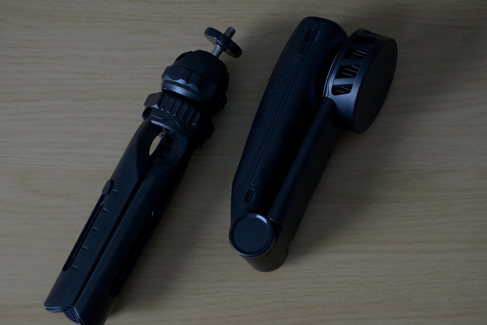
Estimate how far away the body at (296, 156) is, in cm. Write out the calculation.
Edges: (362, 28), (245, 261)
Physical span ≈ 16.9 cm
Span in pixels = √((362 − 245)² + (261 − 28)²) = 261 px
Focal length ≈ 870 px
Distance = focal length × physical span / span in pixels = 870 × 16.9 / 261 = 56.3 cm
